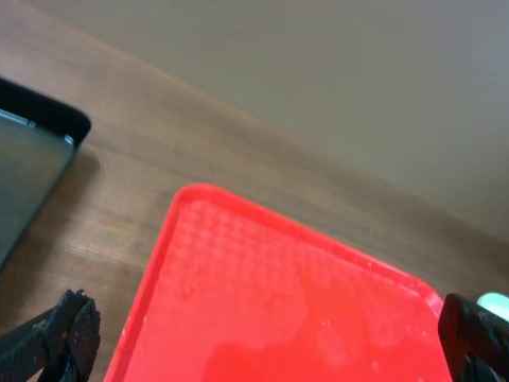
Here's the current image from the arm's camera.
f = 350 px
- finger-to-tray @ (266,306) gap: 25.7 centimetres
